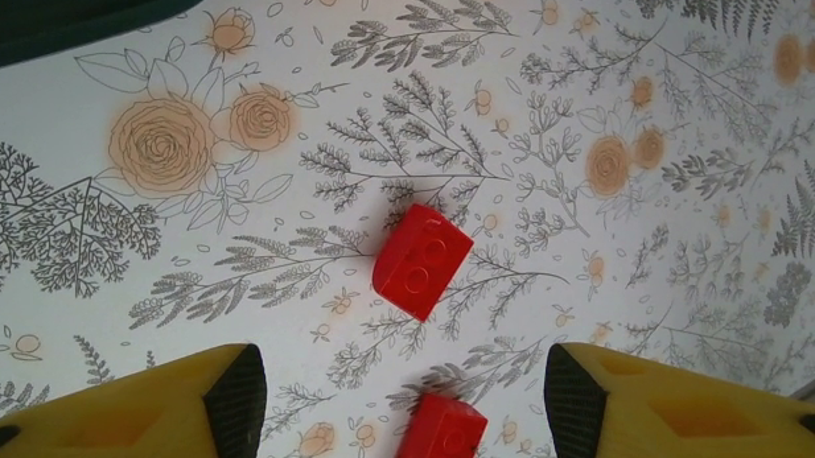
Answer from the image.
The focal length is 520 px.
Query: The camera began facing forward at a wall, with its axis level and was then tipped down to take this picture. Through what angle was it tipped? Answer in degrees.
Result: approximately 60 degrees
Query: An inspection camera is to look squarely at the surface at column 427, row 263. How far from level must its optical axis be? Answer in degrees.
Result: approximately 87 degrees
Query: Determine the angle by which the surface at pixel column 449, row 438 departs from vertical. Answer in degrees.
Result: approximately 88 degrees
